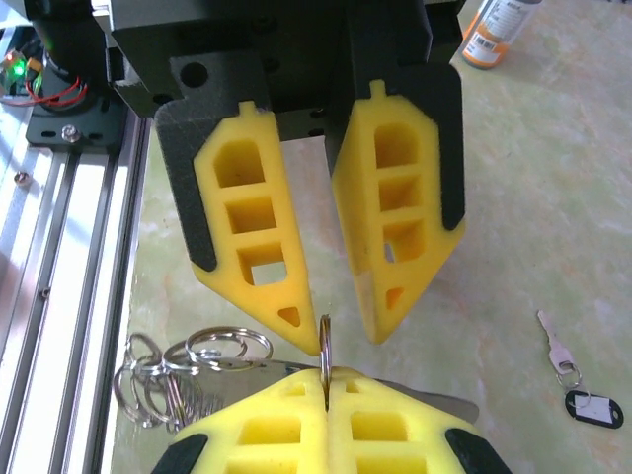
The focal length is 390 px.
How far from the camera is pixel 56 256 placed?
10.99 inches

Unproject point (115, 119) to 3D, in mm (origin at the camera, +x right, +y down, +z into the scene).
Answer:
(-175, -101, 329)

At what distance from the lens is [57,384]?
0.804ft

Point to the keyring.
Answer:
(324, 341)

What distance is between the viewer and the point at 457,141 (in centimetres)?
9.5

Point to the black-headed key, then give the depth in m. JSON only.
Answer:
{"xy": [591, 408], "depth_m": 0.297}

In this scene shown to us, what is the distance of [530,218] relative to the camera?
372 millimetres

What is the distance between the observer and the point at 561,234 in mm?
370

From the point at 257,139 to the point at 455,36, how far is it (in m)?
0.07

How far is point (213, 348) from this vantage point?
0.27 m

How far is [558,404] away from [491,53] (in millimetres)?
371

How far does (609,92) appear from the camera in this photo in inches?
19.18

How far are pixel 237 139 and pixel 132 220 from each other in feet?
0.82

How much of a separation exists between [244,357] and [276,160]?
0.20m

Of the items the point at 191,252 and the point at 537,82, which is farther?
the point at 537,82

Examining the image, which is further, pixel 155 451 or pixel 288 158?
pixel 288 158

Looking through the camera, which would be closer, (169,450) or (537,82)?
(169,450)

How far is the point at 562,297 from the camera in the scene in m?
0.34

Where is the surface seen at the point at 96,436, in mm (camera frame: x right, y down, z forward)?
(-139, 124, 237)
